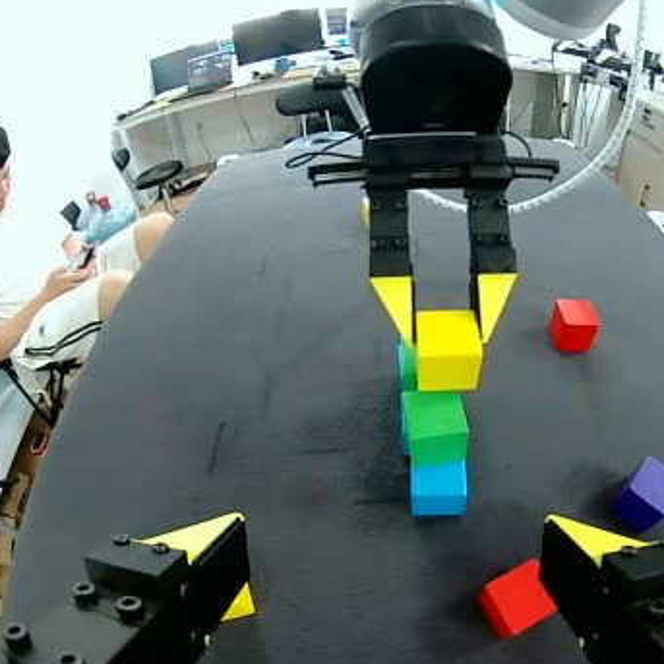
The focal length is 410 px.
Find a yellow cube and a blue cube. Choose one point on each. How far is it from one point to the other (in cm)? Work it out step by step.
Yellow cube: at (448, 335), depth ≈ 19.6 cm
Blue cube: at (440, 484), depth ≈ 21.1 cm
Offset in the image plane ≈ 7.8 cm
Depth offset = 21.1 − 19.6 = 1.5 cm
Distance = √(offset in the image plane² + depth offset²) = √(7.8² + 1.5²) = 7.9 cm
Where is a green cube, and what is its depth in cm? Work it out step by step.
Location: (436, 421)
Edges: (407, 428), (467, 428)
Apparent span = 467 − 407 = 60 px
Real span ≈ 3.0 cm
Depth = focal length × real span / apparent span = 410 × 3.0 / 60 = 20.5 cm
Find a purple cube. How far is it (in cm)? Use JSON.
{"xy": [651, 490], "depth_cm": 19.6}
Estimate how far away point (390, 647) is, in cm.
18.1
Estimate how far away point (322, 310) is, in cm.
35.5
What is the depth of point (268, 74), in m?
1.903
